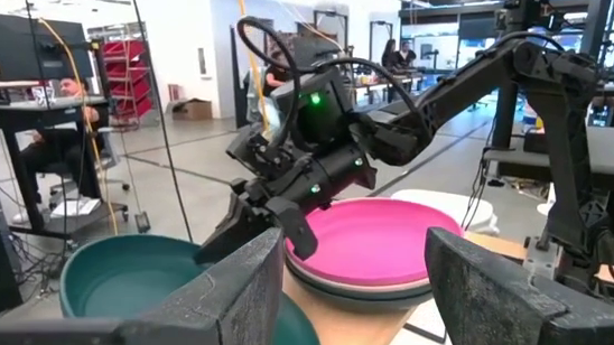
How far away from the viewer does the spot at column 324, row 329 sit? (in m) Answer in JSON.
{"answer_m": 0.33}
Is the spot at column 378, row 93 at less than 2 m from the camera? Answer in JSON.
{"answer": false}
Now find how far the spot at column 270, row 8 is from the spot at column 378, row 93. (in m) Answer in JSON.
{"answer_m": 2.37}
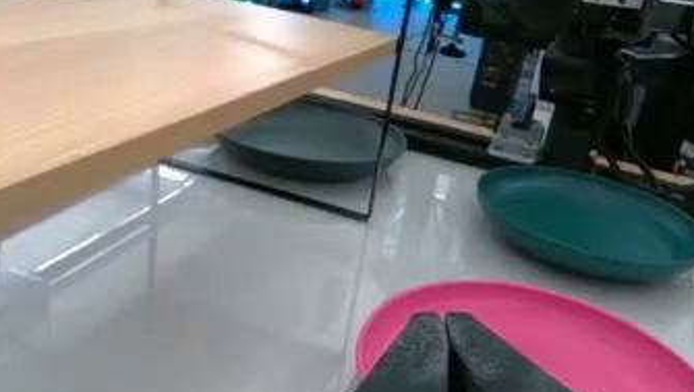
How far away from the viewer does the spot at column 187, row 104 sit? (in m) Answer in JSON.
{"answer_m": 0.27}
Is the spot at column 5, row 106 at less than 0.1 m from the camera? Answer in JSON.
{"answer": false}
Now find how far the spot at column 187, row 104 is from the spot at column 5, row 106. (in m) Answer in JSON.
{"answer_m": 0.06}
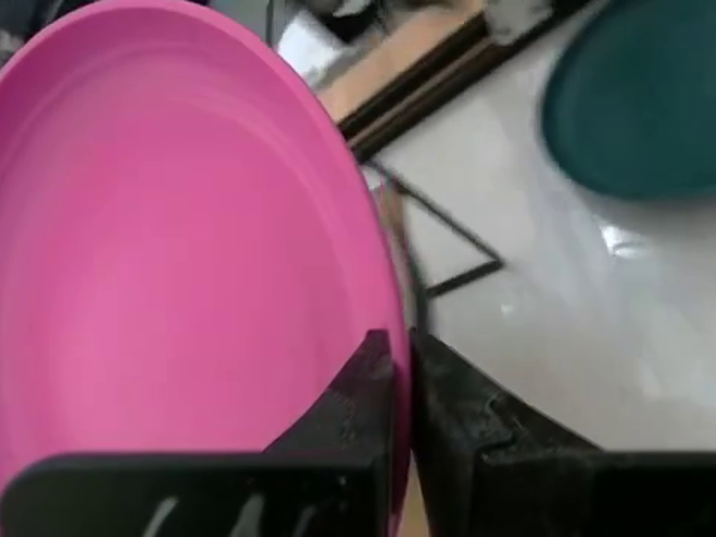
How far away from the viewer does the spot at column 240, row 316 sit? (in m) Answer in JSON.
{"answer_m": 0.14}
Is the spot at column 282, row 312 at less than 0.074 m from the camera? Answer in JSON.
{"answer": false}
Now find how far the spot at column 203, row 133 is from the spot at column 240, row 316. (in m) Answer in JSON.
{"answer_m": 0.06}
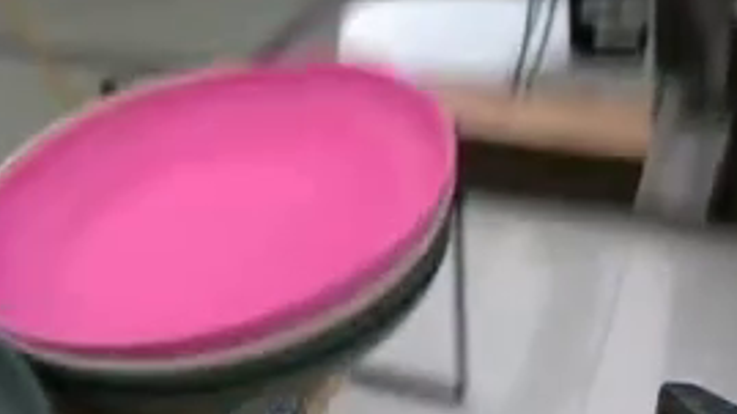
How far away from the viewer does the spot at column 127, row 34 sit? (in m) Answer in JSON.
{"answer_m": 3.16}
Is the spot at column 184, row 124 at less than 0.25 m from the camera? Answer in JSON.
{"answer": false}
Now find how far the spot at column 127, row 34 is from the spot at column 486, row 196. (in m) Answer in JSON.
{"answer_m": 2.70}
